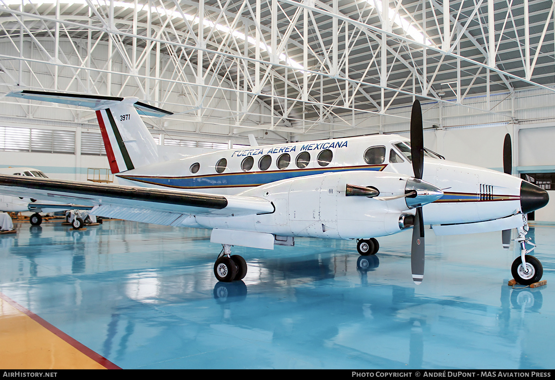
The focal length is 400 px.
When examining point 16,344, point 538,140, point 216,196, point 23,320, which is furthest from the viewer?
point 538,140

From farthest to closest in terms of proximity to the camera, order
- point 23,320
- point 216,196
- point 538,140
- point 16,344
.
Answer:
point 538,140
point 216,196
point 23,320
point 16,344

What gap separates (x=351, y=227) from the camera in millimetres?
6562

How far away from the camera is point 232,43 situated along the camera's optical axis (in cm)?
2922

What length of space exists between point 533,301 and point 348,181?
3.58m

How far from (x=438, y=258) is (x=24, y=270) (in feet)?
34.8

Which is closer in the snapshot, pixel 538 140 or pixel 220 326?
pixel 220 326

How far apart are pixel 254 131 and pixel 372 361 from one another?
3459cm

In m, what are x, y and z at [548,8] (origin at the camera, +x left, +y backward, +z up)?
(-12.54, -18.39, 8.38)

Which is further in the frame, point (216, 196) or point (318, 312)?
point (216, 196)

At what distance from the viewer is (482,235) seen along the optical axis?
1811 cm

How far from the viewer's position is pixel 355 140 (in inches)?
360

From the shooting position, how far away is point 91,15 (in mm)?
24078

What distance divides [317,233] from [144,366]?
3.73m

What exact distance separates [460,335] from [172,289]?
15.8 ft

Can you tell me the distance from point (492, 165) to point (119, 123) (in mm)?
25156

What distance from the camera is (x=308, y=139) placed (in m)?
39.7

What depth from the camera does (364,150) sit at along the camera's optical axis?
8.79 m

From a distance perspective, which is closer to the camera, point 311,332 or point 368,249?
point 311,332

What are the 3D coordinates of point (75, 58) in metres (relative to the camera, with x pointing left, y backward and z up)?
(14.59, -28.67, 9.50)

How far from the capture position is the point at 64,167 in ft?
91.2

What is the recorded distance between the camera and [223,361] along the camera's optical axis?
398cm

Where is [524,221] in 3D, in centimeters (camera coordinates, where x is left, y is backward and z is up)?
(-470, -757, -59)
